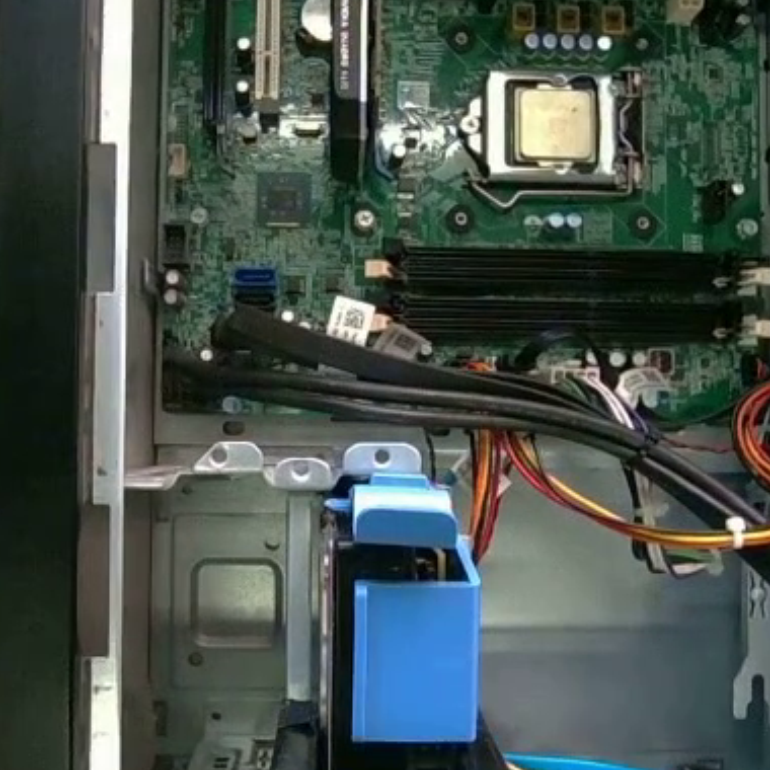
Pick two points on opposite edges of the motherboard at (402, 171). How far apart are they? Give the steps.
Physical span ≈ 24.2 cm
Opposite edges: (165, 171), (758, 171)
Span in the image = 758 - 165 = 593 px
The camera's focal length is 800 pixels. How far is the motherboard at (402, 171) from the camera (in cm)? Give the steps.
Distance from the camera = focal length * physical span / span in the image = 800 * 24.2 / 593 = 32.6 cm
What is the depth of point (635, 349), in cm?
31.7
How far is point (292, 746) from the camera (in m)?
0.13
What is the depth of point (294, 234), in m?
0.32
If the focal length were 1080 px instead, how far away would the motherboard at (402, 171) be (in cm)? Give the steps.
Distance from the camera = focal length * physical span / span in the image = 1080 * 24.2 / 593 = 44.1 cm
